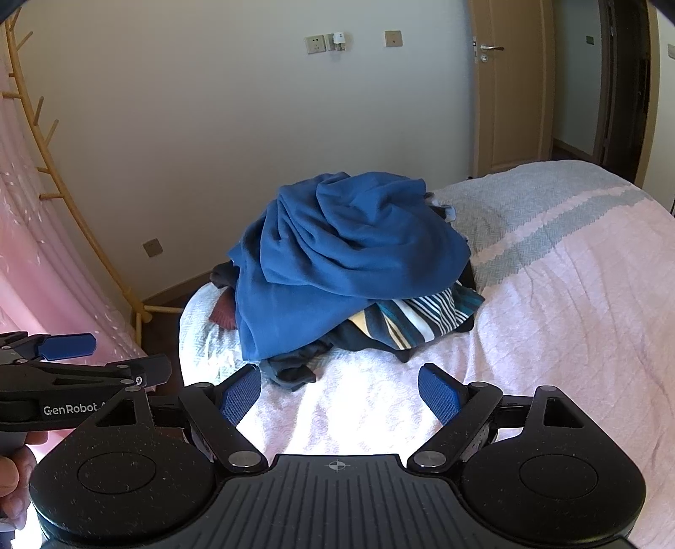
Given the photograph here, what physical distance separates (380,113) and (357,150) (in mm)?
199

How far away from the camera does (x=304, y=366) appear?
44.1 centimetres

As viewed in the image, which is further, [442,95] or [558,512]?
[442,95]

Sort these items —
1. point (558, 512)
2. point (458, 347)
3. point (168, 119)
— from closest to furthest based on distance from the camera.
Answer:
point (558, 512) < point (458, 347) < point (168, 119)

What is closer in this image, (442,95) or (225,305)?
(225,305)

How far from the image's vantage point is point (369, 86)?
3.573ft

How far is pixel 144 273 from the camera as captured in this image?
4.399 ft

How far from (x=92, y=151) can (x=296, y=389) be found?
127.2 cm

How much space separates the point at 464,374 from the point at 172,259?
1.365 m

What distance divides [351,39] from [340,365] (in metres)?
1.205

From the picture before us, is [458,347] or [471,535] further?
[458,347]

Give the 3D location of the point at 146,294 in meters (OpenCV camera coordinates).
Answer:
(-0.962, 0.015, 1.420)

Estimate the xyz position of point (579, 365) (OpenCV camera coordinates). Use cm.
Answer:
(35.3, 10.5, 34.2)

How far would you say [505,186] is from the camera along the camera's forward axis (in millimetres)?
701

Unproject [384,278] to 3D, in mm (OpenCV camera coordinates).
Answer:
(63, -17, 386)

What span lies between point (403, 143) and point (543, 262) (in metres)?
1.005

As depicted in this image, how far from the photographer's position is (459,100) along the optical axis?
1.192m

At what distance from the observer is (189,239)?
1319 mm

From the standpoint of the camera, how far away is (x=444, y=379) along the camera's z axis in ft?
0.336

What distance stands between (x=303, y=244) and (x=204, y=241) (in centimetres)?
108.5

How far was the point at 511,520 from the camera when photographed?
0.118ft

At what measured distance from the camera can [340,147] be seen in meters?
1.238

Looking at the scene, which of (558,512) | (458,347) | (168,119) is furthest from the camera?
(168,119)
